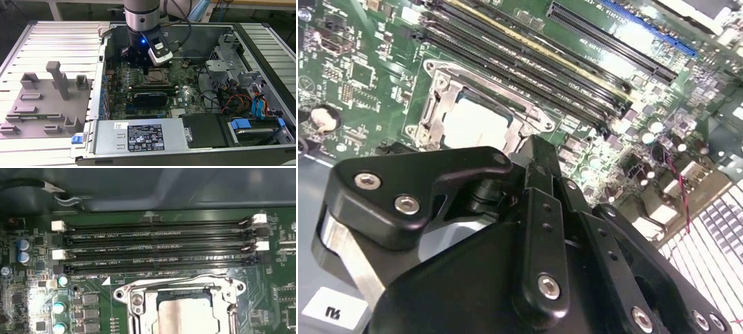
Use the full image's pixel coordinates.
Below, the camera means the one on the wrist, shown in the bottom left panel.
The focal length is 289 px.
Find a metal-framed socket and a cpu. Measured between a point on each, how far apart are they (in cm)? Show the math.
Metal-framed socket: at (138, 330), depth ≈ 21.6 cm
Cpu: at (189, 330), depth ≈ 21.6 cm
Gap in the image plane ≈ 3.8 cm
Depth gap = 21.6 - 21.6 = 0.0 cm
Total distance = √(gap in the image plane² + depth gap²) = √(3.8² + 0.0²) = 3.8 cm
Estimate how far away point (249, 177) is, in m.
0.178
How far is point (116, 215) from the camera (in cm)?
22.5
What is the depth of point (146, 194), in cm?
20.3
